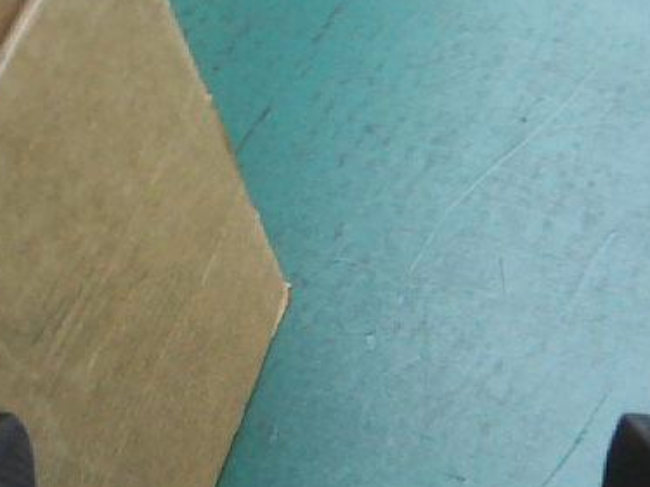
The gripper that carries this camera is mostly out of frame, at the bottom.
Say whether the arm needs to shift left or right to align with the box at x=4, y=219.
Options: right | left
left
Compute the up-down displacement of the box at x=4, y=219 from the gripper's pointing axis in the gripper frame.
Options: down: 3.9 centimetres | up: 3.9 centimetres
up: 3.9 centimetres
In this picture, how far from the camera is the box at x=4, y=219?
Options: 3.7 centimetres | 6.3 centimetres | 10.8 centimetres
10.8 centimetres
